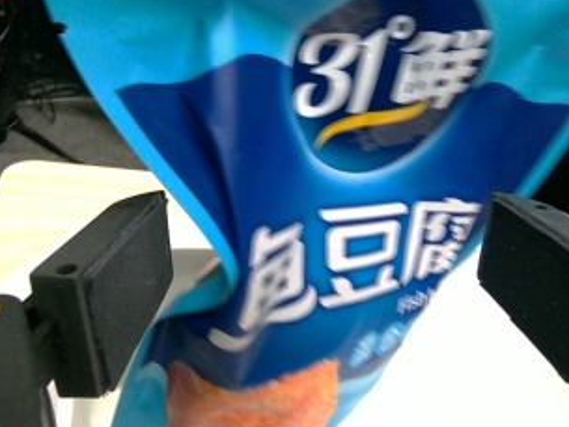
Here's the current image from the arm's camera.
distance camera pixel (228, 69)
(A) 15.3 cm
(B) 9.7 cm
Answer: (B)
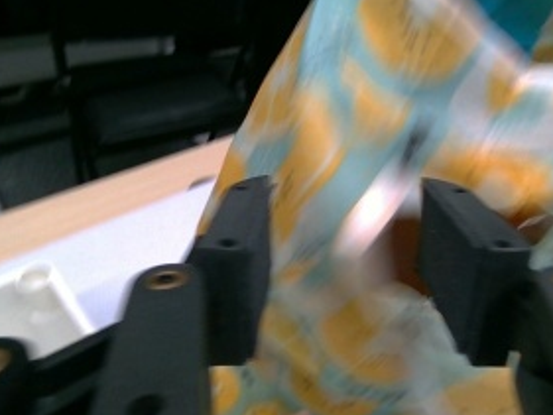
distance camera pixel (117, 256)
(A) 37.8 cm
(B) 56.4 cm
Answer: (A)
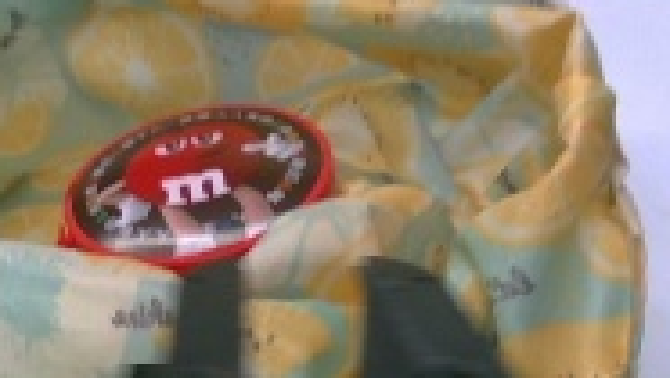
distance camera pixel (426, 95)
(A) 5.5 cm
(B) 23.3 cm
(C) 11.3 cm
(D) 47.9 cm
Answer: (B)
